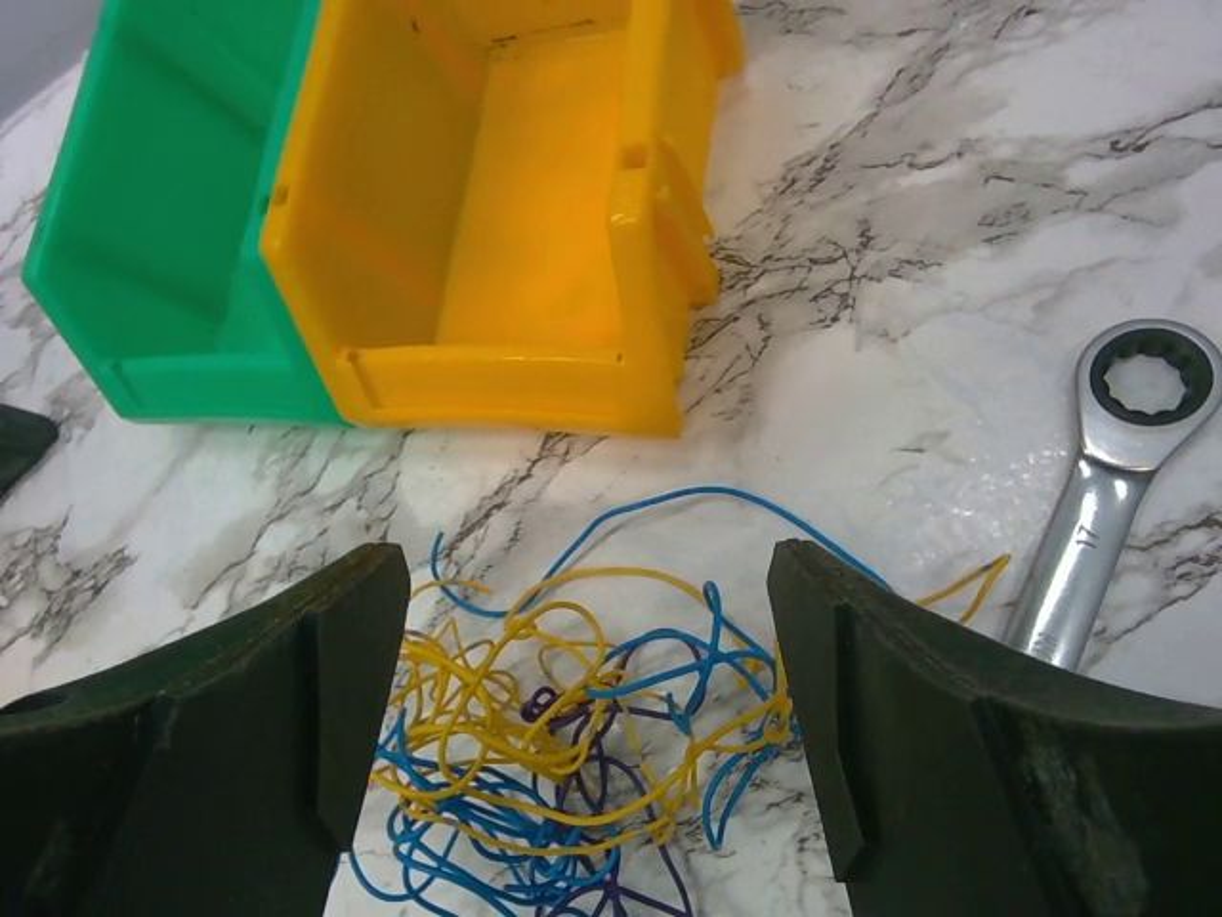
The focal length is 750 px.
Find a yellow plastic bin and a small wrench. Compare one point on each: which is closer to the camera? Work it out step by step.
Yellow plastic bin: pixel (485, 228), depth ≈ 28.9 cm
Small wrench: pixel (1127, 444), depth ≈ 18.6 cm
Depths: 18.6 < 28.9
Closer: small wrench
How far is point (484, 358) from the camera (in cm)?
22.2
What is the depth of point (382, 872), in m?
0.246
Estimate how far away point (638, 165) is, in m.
0.181
